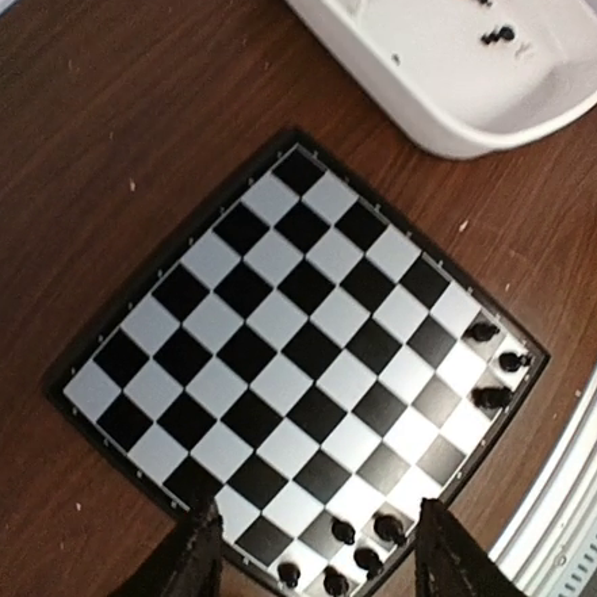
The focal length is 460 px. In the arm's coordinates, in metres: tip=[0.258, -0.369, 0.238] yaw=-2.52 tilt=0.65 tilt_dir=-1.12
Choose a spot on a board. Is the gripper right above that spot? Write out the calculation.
Board: at (290, 366)
Going straight down, the gripper lands at: (278, 430)
Gap right in the image ≈ 0.008 m
Gap up in the image ≈ 0.045 m
Image right, in the arm's axes = (cos(yaw), sin(yaw)) = (cos(-2.52), sin(-2.52)) = (-0.813, -0.582)
Image up, in the arm's axes = (-sin(yaw), cos(yaw)) = (0.582, -0.813)
Move = gap right * image right + gap up * image up = 0.008 * (-0.813, -0.582) + 0.045 * (0.582, -0.813) = (0.020, -0.041) m
Goal = tip + move = (0.258, -0.369) + (0.020, -0.041) = (0.278, -0.410) m
Distance to move = sqrt(0.020^2 + (-0.041)^2) = 0.046 m
Lined up (within 0.02 m)? 0.046 >= 0.02, so no
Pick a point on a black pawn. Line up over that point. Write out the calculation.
Black pawn: at (290, 573)
Going straight down, the gripper lands at: (278, 430)
Gap right in the image ≈ 0.008 m
Gap up in the image ≈ -0.107 m
Image right, in the arm's axes = (cos(yaw), sin(yaw)) = (cos(-2.52), sin(-2.52)) = (-0.813, -0.582)
Image up, in the arm's axes = (-sin(yaw), cos(yaw)) = (0.582, -0.813)
Move = gap right * image right + gap up * image up = 0.008 * (-0.813, -0.582) + (-0.107) * (0.582, -0.813) = (-0.069, 0.082) m
Goal = tip + move = (0.258, -0.369) + (-0.069, 0.082) = (0.189, -0.287) m
Distance to move = sqrt((-0.069)^2 + 0.082^2) = 0.107 m
Lined up before moving (within 0.02 m)? 0.107 >= 0.02, so no
